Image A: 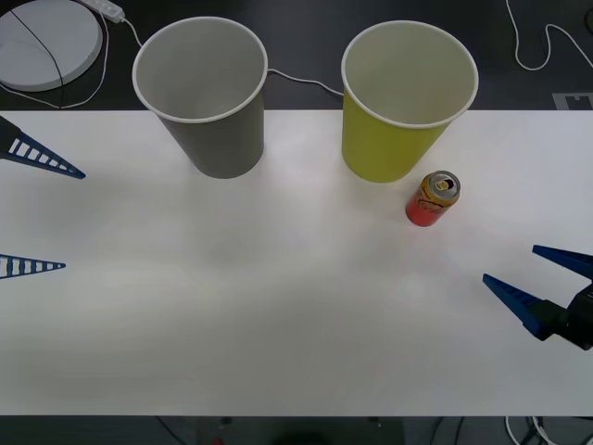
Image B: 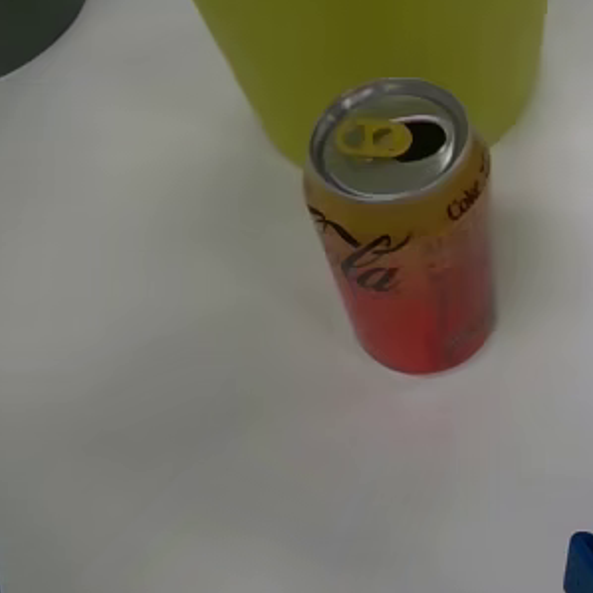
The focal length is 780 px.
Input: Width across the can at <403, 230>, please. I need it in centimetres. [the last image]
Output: 5.9
